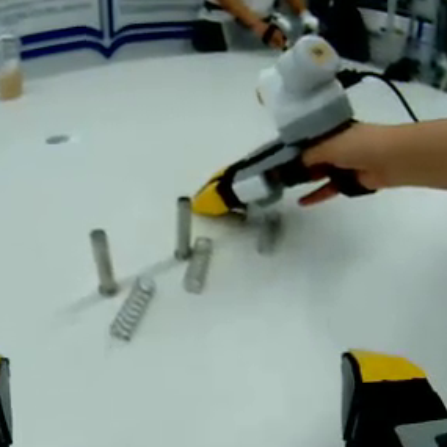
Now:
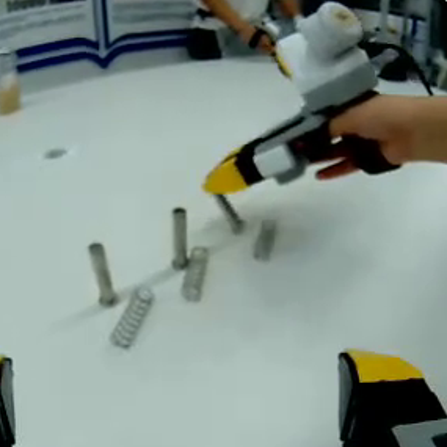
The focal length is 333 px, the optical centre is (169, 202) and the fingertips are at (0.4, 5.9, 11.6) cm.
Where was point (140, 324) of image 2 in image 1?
[141, 315]
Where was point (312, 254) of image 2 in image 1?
[316, 251]
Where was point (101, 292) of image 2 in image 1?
[101, 281]
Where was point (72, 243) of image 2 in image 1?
[72, 230]
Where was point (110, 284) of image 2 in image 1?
[111, 273]
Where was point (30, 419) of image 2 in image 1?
[26, 413]
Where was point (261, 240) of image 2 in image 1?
[265, 234]
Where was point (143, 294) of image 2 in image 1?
[144, 284]
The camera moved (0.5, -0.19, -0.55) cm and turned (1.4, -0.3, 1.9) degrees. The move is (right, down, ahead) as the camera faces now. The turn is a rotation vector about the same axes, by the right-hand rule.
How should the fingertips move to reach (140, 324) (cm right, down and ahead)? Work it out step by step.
Match in image 1: (141, 315)
Lens distortion: small
Without the rotation = (141, 315) rotated by (-1.4, 0.3, -1.9) degrees = (146, 325)
Parallax in x = 146 − 140 = 6 px, too small to triangulate
Depth ≈ 24.1 cm
Right of the camera ≈ -2.2 cm
Down from the camera ≈ 9.3 cm
Offset = (right, down, depth) − fingertips = (-2.2, 9.3, 24.1) − (0.4, 5.9, 11.6) = (-2.6, 3.4, 12.5) cm
Between the fingers? no
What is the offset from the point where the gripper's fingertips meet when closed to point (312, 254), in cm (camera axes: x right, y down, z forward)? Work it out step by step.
Match in image 1: (316, 251)
Lens distortion: too large to triangulate
Depth ≈ 29.6 cm
Right of the camera ≈ 13.7 cm
Down from the camera ≈ 5.1 cm
Offset = (right, down, depth) − fingertips = (13.7, 5.1, 29.6) − (0.4, 5.9, 11.6) = (13.3, -0.8, 18.0) cm
Between the fingers? no
